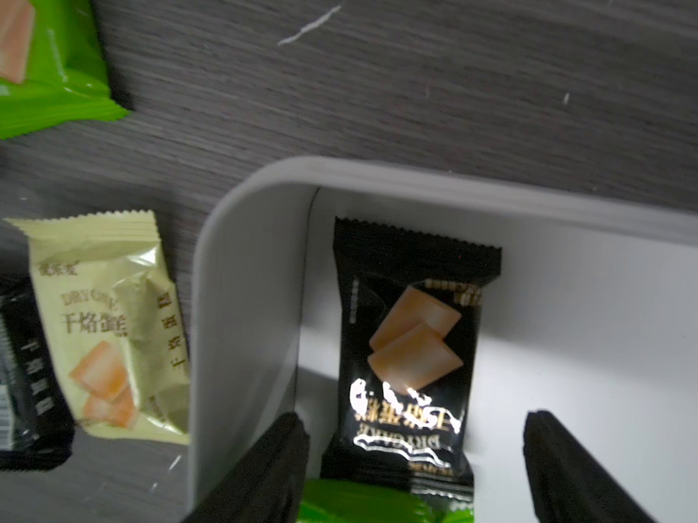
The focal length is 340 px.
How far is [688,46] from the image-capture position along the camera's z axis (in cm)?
7.9

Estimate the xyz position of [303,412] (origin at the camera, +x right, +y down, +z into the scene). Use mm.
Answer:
(-16, 54, 136)

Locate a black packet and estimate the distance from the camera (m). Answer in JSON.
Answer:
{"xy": [408, 349], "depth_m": 0.105}

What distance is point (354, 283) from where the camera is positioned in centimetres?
10.7

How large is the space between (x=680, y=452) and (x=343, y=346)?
124 mm

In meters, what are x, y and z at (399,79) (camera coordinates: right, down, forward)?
(0.016, -0.053, 0.102)

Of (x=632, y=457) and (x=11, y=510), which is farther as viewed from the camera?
(x=11, y=510)

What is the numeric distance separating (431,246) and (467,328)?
2.7 centimetres

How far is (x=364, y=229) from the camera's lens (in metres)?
0.10

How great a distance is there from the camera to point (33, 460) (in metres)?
0.16

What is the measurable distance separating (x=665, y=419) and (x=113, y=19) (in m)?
0.23

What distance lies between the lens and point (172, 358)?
5.55 inches

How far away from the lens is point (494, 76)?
9.4 cm

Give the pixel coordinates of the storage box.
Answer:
(251, 292)

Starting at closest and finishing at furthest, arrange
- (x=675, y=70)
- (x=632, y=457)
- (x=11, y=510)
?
1. (x=675, y=70)
2. (x=632, y=457)
3. (x=11, y=510)

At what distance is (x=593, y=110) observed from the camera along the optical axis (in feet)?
0.29

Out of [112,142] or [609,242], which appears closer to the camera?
[609,242]

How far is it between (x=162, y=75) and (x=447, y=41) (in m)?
0.10

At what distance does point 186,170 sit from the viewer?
128 mm
